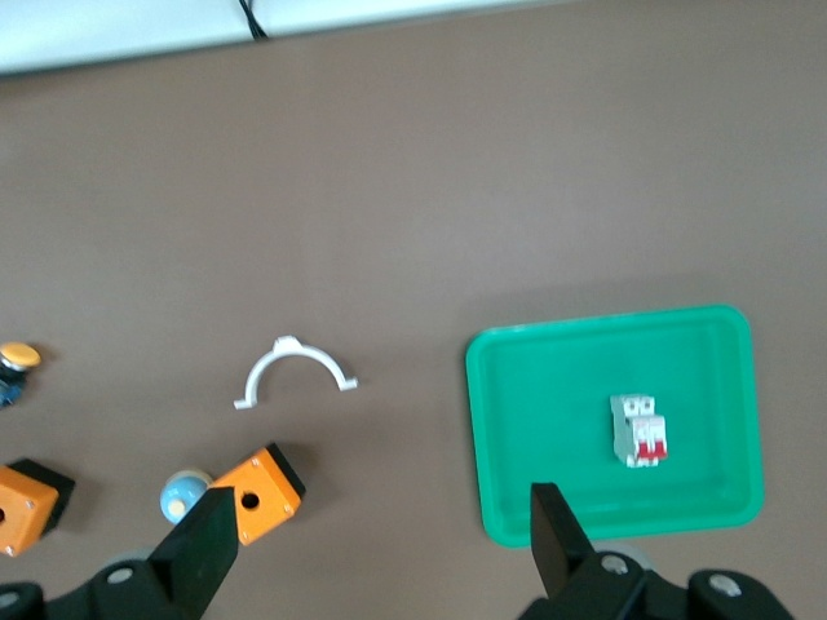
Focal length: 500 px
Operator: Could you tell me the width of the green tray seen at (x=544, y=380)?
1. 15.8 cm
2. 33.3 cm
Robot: 2.
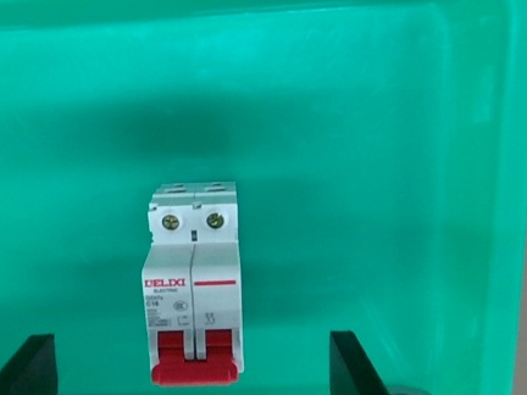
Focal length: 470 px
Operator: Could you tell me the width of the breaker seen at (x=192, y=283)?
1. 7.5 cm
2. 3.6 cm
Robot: 2.
